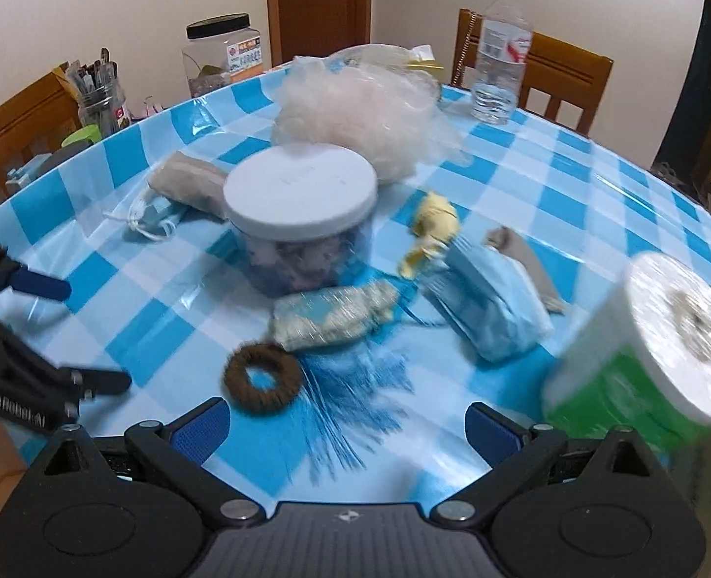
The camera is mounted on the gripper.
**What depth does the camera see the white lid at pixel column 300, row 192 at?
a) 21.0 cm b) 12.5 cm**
a) 21.0 cm

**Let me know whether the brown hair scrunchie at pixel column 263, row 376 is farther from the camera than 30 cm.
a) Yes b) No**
b) No

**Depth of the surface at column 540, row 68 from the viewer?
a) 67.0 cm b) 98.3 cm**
a) 67.0 cm

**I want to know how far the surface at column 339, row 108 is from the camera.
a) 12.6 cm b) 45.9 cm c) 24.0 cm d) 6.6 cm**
c) 24.0 cm

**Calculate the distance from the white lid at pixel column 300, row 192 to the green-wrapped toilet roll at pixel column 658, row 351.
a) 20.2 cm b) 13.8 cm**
a) 20.2 cm

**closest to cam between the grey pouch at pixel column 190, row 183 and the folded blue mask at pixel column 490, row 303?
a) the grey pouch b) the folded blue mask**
b) the folded blue mask

